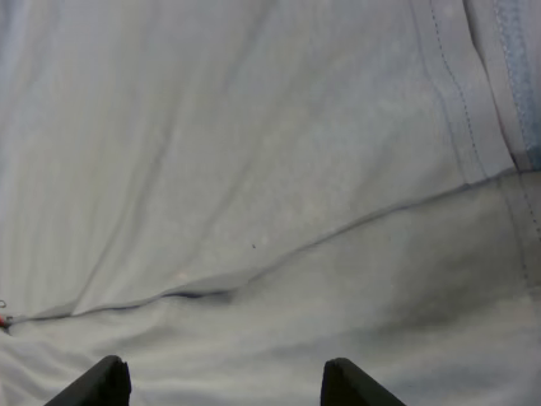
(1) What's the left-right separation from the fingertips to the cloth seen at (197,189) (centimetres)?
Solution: Around 1.5 cm left.
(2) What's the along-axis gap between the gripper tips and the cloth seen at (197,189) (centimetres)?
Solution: About 14.2 cm.
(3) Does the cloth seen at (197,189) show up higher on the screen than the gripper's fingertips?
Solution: Yes.
